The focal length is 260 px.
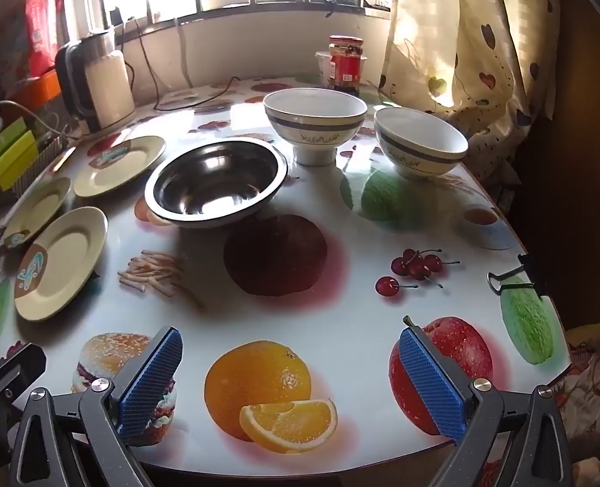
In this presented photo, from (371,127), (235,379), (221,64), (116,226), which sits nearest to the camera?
(235,379)

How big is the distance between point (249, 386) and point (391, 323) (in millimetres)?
102

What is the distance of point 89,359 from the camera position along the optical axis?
13.5 centimetres

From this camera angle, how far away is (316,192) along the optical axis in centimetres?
25.6

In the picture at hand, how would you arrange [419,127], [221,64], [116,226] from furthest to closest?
[221,64] > [419,127] > [116,226]

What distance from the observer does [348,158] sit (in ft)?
0.990

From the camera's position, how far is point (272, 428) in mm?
120

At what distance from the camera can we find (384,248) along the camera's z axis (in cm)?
21.0

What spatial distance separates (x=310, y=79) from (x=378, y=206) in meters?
0.521

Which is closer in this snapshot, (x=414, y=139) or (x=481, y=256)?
(x=481, y=256)

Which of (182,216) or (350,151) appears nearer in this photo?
(182,216)

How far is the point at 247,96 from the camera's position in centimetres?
48.7

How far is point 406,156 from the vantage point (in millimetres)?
232

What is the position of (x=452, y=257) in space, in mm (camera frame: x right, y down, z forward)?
(135, 12, 204)

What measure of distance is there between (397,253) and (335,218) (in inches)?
2.49

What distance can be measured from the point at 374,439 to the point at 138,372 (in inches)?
5.08

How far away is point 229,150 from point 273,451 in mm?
261

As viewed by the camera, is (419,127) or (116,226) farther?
(419,127)

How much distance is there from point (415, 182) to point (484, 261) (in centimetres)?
11.9

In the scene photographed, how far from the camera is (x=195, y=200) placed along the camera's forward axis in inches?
9.51

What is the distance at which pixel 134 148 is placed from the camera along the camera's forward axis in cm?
31.9

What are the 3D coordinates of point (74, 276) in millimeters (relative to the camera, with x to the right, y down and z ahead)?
(-213, 29, 178)

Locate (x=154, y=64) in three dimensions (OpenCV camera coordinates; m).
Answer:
(-0.392, -0.500, 0.513)
